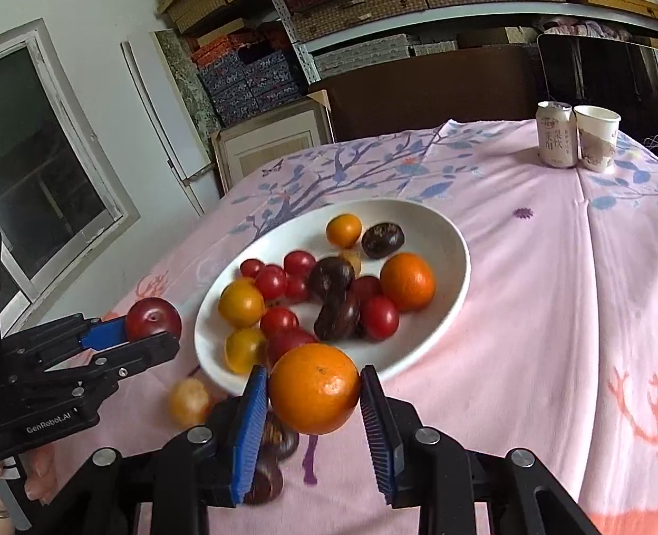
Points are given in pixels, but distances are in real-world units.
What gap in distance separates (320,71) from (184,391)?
1.372 metres

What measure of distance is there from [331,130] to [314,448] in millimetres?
1256

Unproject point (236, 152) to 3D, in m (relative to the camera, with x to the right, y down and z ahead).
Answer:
(-0.443, -0.571, 1.480)

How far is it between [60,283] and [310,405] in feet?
4.545

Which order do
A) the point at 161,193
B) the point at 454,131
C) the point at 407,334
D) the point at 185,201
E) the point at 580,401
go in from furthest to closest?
the point at 185,201 > the point at 161,193 > the point at 454,131 > the point at 407,334 > the point at 580,401

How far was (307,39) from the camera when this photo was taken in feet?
3.612

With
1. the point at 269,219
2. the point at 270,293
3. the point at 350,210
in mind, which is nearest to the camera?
the point at 270,293

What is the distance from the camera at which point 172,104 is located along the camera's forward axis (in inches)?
52.58

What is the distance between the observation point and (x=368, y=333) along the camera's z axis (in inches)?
9.27

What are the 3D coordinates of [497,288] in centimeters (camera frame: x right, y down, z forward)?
(14.3, 1.5, 24.9)

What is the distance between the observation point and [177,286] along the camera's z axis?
1.420 feet

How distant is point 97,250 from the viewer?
3.649 ft

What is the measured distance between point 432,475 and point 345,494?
13.3 centimetres

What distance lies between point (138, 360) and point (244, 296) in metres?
0.115

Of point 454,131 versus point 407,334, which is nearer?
point 407,334

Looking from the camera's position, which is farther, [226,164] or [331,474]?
[226,164]

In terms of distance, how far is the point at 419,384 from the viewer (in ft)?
0.679

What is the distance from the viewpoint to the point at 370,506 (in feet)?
0.488

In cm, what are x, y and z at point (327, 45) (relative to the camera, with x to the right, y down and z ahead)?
(0.5, -91.3, 110.3)

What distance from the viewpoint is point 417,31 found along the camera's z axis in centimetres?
101.2

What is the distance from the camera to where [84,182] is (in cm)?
110.1

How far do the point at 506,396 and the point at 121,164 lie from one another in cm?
153.6
